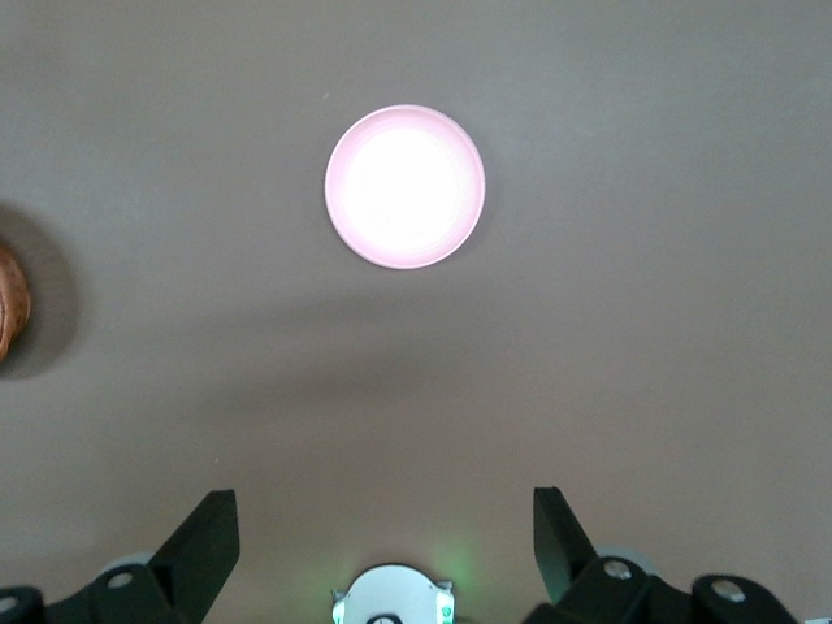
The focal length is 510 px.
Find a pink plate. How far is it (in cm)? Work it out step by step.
Location: (406, 174)
Opposite edges: (404, 105), (404, 268)
Span in the image = 268 - 105 = 163 px
Actual span ~ 19.9 cm
Depth = focal length * actual span / span in the image = 510 * 19.9 / 163 = 62.3 cm
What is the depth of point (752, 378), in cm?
70.2
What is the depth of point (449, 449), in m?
0.73
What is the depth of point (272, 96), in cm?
62.7
